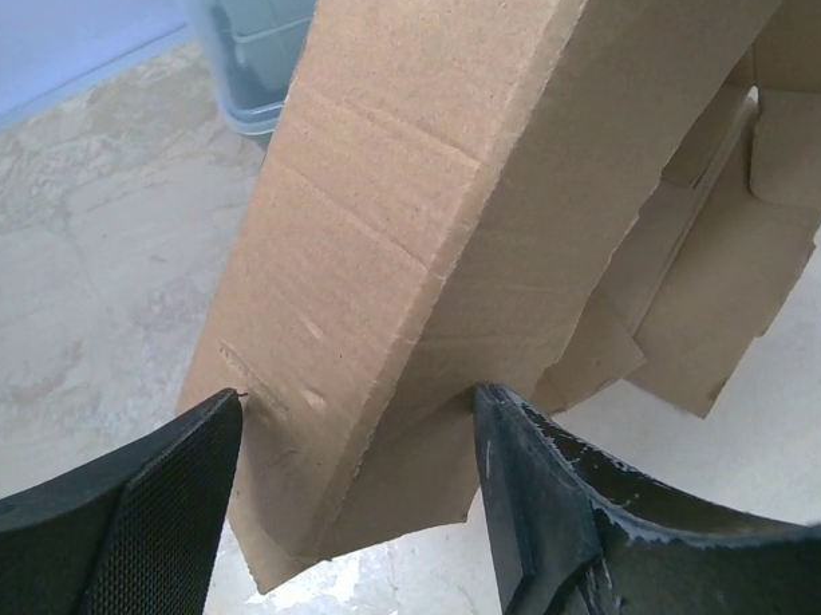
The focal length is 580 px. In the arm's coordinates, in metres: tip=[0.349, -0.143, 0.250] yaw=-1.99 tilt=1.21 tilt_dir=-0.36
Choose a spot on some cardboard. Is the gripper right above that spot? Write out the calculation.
Cardboard: at (498, 95)
Where the gripper would land: (365, 392)
Error right in the image ≈ 0.035 m
Error up in the image ≈ 0.041 m
Image right, in the arm's axes = (cos(yaw), sin(yaw)) = (cos(-1.99), sin(-1.99)) = (-0.407, -0.913)
Image up, in the arm's axes = (-sin(yaw), cos(yaw)) = (0.913, -0.407)
Move = error right * image right + error up * image up = 0.035 * (-0.407, -0.913) + 0.041 * (0.913, -0.407) = (0.023, -0.049) m
Goal = tip + move = (0.349, -0.143) + (0.023, -0.049) = (0.372, -0.192) m
Length of the move = sqrt(0.023^2 + (-0.049)^2) = 0.054 m
Lined up (within 0.02 m)? 0.054 >= 0.02, so no
